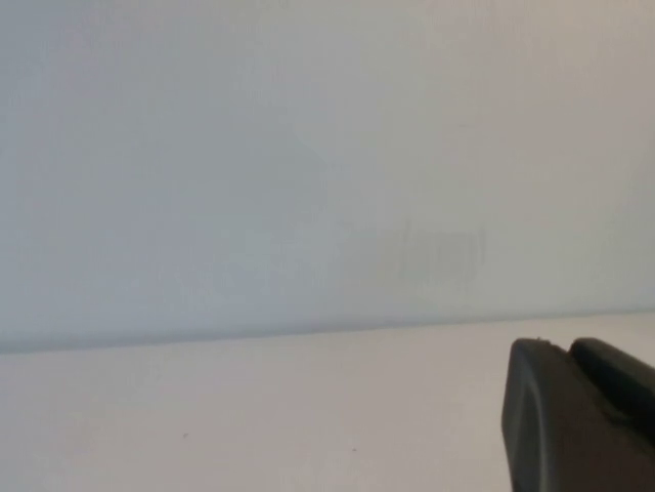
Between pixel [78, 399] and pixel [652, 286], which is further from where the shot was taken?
pixel [652, 286]
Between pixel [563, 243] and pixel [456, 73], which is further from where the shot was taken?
pixel [563, 243]
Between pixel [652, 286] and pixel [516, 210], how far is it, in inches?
9.4 inches
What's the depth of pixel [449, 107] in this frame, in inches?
26.9 inches
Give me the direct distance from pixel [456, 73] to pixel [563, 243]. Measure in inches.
10.3 inches
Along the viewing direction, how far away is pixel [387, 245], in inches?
28.7 inches
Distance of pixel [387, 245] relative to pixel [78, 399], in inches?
14.6 inches
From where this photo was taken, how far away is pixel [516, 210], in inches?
29.3 inches
